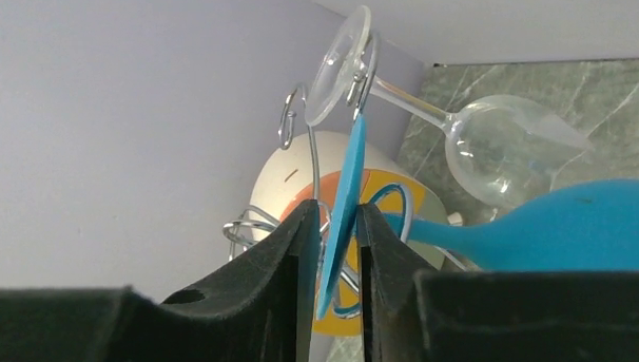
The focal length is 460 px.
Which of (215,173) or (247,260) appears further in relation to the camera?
(215,173)

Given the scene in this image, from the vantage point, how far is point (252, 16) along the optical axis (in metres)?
0.72

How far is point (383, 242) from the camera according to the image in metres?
0.10

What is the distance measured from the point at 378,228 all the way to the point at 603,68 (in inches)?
19.34

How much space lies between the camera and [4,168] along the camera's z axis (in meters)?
0.66

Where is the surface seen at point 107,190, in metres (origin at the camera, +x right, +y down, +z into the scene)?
(-0.314, 0.013, 0.706)

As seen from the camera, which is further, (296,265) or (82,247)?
(82,247)

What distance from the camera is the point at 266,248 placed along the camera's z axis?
100mm

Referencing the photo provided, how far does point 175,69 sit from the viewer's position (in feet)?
2.30

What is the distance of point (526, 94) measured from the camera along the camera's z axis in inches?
22.37

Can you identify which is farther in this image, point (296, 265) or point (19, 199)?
point (19, 199)

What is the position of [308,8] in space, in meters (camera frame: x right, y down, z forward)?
(-0.018, -0.286, 0.749)

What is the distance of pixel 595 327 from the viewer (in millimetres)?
31

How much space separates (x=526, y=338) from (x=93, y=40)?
73.9cm

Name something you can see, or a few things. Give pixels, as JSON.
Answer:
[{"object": "clear wine glass", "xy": [502, 150]}]

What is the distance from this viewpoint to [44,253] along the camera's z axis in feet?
2.28

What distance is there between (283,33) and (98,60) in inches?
10.84

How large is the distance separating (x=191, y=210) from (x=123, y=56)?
253mm
